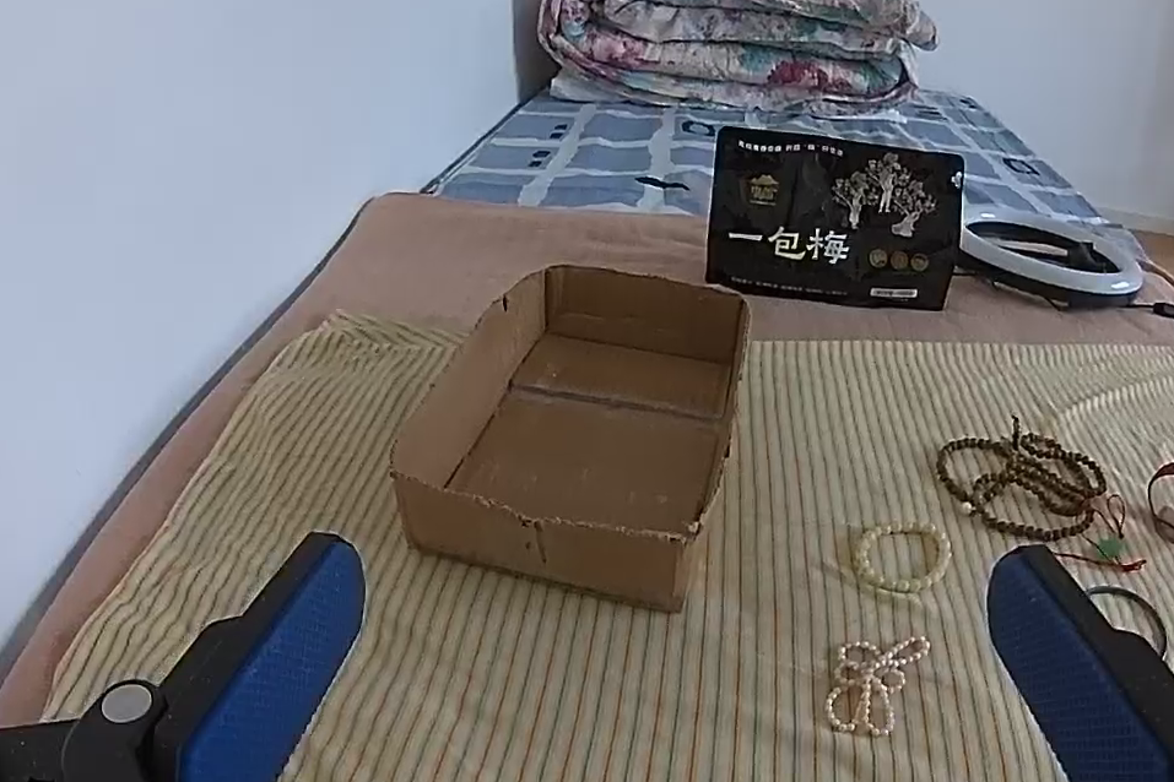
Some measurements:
> How far into the scene is the black snack bag, counting from the camera?
The depth is 26.7 inches.
> how wide the cardboard box located at <566, 450> is?
Probably around 7.5 inches.
> Can I get the width of the black snack bag?
Around 5.9 inches across.
> What size is the black snack bag along its longest edge?
About 9.2 inches, I think.
> How far away from the viewer does the cardboard box located at <566, 450> sit?
Somewhere near 19.1 inches.
> Estimate, in the real 3D scene, the distance from the black snack bag located at <811, 218> to the cardboard box located at <566, 450>.
About 13.0 inches apart.
